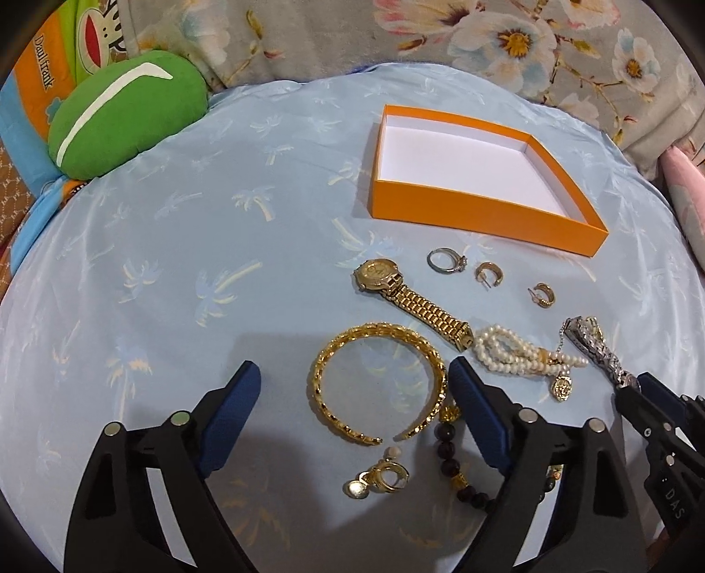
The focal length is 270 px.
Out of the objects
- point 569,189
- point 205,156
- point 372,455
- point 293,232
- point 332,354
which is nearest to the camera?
point 372,455

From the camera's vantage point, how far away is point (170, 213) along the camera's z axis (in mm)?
199

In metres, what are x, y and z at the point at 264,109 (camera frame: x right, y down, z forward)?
(-0.128, -0.257, 0.319)

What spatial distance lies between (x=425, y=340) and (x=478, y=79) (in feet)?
1.646

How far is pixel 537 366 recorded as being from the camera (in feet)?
0.357

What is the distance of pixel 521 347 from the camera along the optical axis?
0.378ft

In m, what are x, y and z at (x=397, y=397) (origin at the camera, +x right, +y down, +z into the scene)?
(0.020, 0.049, 0.113)

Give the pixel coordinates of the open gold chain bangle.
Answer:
(374, 383)

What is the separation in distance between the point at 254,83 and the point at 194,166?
316 millimetres

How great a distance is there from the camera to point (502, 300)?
0.145m

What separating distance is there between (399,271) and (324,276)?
0.044 m

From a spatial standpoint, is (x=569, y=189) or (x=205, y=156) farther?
(x=205, y=156)

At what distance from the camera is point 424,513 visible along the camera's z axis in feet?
0.260

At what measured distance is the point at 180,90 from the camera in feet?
1.075

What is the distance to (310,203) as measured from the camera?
19.8 cm

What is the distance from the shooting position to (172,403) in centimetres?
10.4

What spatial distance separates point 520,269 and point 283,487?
18.6 centimetres

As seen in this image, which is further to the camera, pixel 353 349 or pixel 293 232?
pixel 293 232
